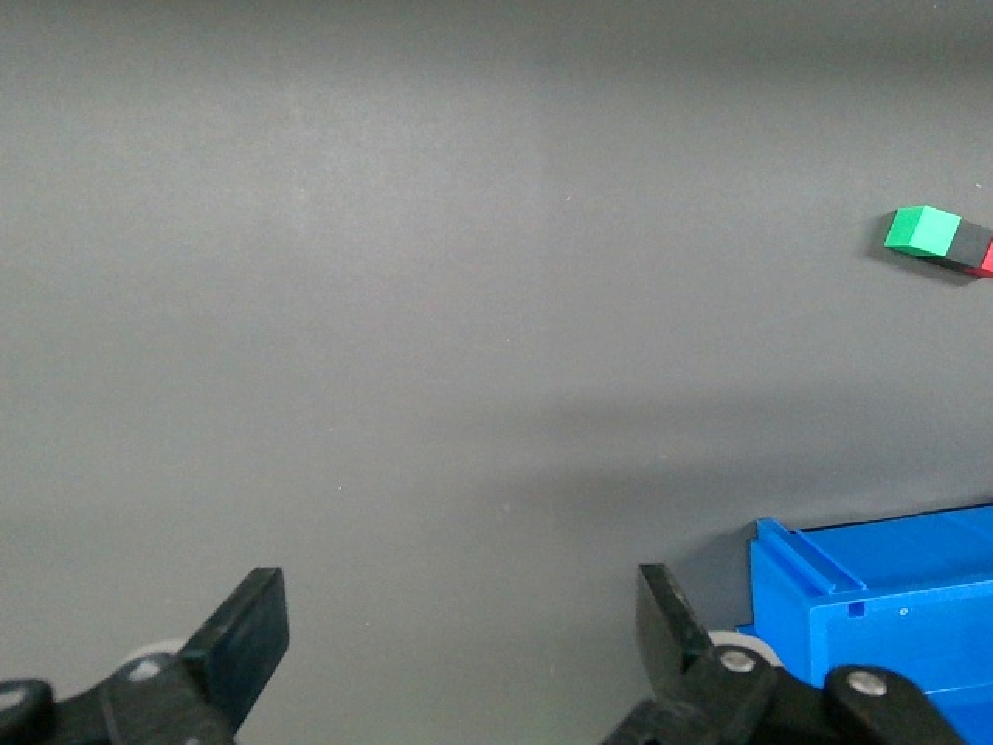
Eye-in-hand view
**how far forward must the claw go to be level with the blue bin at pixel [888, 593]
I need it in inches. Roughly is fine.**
Around 11 inches

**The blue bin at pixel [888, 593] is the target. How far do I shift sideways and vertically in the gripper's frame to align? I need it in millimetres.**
Right 302 millimetres, down 124 millimetres

